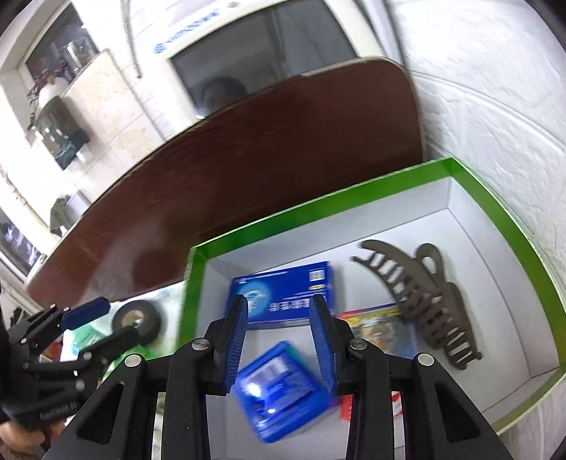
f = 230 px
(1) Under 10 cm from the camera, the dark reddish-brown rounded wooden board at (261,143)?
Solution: No
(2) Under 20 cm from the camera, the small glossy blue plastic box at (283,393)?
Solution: Yes
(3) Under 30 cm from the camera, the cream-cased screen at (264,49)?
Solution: Yes
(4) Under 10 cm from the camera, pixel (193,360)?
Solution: Yes
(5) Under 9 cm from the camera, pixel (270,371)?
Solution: No
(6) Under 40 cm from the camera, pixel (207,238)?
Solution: Yes
